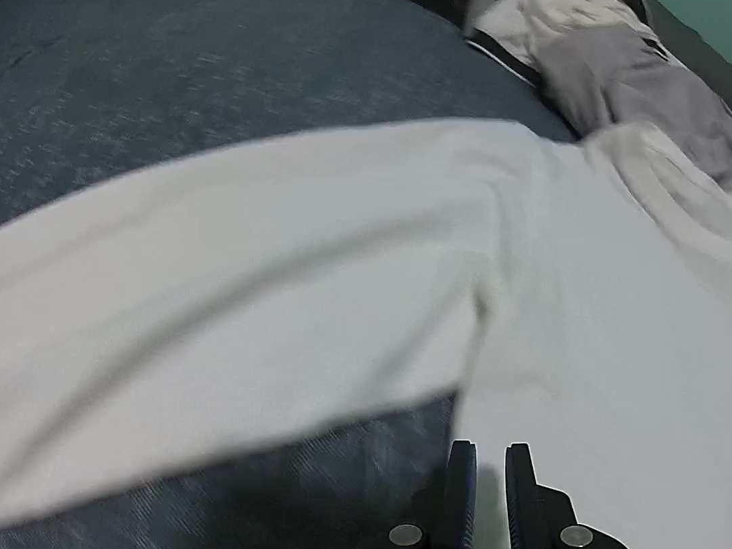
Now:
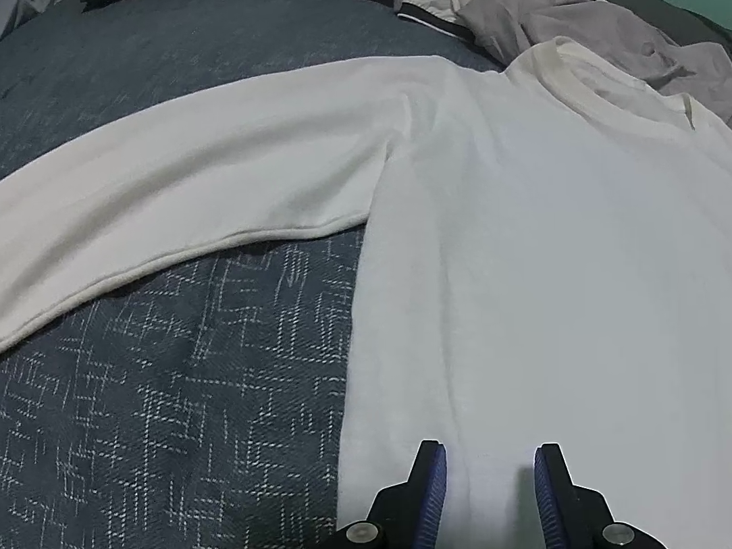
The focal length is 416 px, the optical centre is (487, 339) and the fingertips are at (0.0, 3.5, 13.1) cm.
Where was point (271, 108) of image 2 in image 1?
[346, 193]
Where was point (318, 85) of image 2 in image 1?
[398, 159]
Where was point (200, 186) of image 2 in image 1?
[265, 322]
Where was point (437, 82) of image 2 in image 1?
[523, 168]
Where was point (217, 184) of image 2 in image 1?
[286, 320]
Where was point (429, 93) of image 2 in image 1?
[516, 185]
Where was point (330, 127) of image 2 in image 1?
[410, 233]
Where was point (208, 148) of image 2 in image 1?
[273, 258]
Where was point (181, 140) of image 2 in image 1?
[236, 234]
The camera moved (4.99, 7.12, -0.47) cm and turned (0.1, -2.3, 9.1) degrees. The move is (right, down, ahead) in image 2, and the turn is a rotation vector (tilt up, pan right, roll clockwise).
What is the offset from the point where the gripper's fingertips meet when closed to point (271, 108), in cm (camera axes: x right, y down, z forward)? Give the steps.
Same point in image 1: (346, 193)
Lens distortion: too large to triangulate
Depth ≈ 17.8 cm
Right of the camera ≈ -11.8 cm
Down from the camera ≈ -12.6 cm
Offset = (right, down, depth) - fingertips = (-11.8, -12.6, 17.8) - (0.0, 3.5, 13.1) = (-11.8, -16.1, 4.7) cm
Between the fingers? no
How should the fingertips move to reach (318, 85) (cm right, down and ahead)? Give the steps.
Same point in image 1: (398, 159)
Lens distortion: too large to triangulate
Depth ≈ 20.5 cm
Right of the camera ≈ -10.4 cm
Down from the camera ≈ -15.6 cm
Offset = (right, down, depth) - fingertips = (-10.4, -15.6, 20.5) - (0.0, 3.5, 13.1) = (-10.4, -19.1, 7.4) cm
Between the fingers? no
